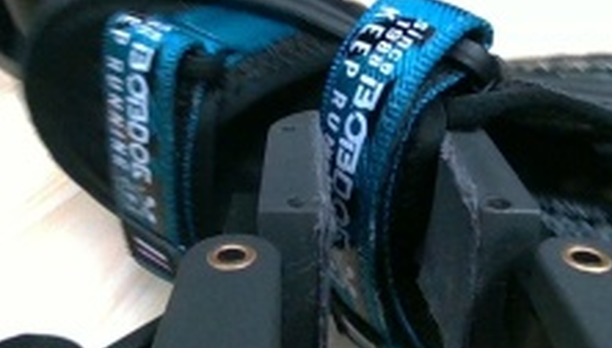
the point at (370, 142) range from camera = 94 mm
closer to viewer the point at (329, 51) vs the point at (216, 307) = the point at (216, 307)
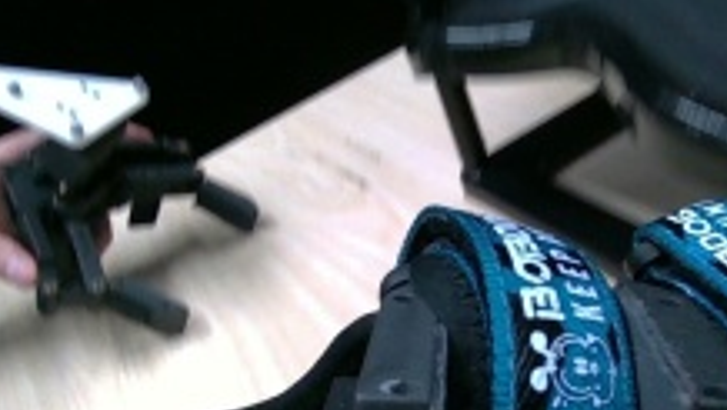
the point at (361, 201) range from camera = 463 mm
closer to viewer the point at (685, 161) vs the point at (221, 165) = the point at (685, 161)
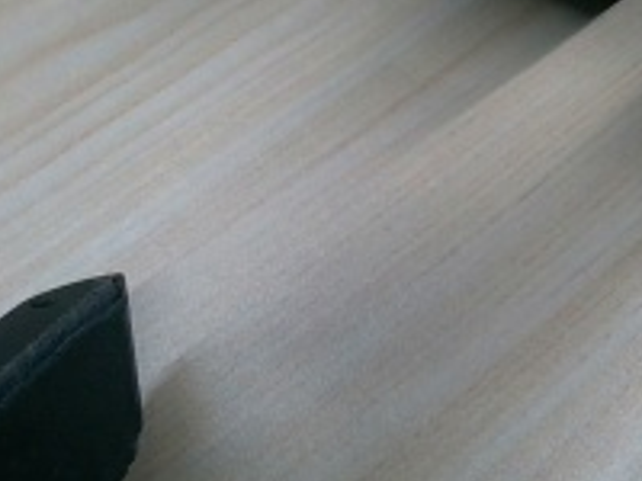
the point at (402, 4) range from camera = 143 mm
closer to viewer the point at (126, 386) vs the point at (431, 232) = the point at (126, 386)
